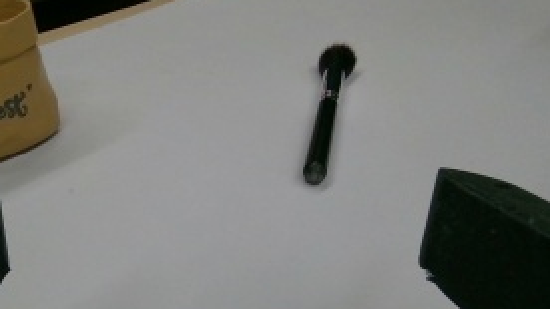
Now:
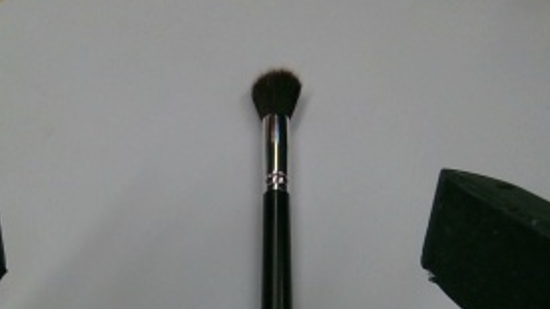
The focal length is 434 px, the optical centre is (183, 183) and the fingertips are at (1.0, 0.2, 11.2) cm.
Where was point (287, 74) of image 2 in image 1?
[346, 48]
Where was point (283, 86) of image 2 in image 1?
[343, 54]
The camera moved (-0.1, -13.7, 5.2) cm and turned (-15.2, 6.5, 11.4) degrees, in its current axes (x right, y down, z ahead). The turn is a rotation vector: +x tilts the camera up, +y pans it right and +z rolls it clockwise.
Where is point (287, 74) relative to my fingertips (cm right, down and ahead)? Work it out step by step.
Match in image 1: (346, 48)
Lens distortion: small
Corrected for the turn = (346, 48) rotated by (15.2, -6.5, -11.4) degrees = (266, -115)
Disparity in y = -115 - 74 = -189 px
Pixels from centre = -115 - 183 = -298 px
Depth = (focal length * move down - pixels from centre * move ahead) / disparity = (434 * (-13.7) - (-298) * 5.2) / (-189) = (-5945.8 - (-1549.6)) / (-189) = -4396.2 / (-189) = 23.3 cm
Right of the camera = (x - centre x) * depth / focal length = (287 - 183) * 23.3 / 434 = 5.6 cm
Down from the camera = (y - centre y) * depth / focal length = (74 - 183) * 23.3 / 434 = -5.9 cm
From the fingertips = (right, down, depth) - fingertips = (5.6, -5.9, 23.3) - (1.0, 0.2, 11.2) = (4.6, -6.1, 12.1) cm
Is that point where the fingertips would close? no
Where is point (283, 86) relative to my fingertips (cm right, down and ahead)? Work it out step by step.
Match in image 1: (343, 54)
Lens distortion: small
Corrected for the turn = (343, 54) rotated by (15.2, -6.5, -11.4) degrees = (263, -107)
Disparity in y = -107 - 86 = -193 px
Pixels from centre = -107 - 183 = -290 px
Depth = (focal length * move down - pixels from centre * move ahead) / disparity = (434 * (-13.7) - (-290) * 5.2) / (-193) = (-5945.8 - (-1508)) / (-193) = -4437.8 / (-193) = 23.0 cm
Right of the camera = (x - centre x) * depth / focal length = (283 - 183) * 23.0 / 434 = 5.3 cm
Down from the camera = (y - centre y) * depth / focal length = (86 - 183) * 23.0 / 434 = -5.1 cm
From the fingertips = (right, down, depth) - fingertips = (5.3, -5.1, 23.0) - (1.0, 0.2, 11.2) = (4.3, -5.3, 11.8) cm
Is that point where the fingertips would close? no
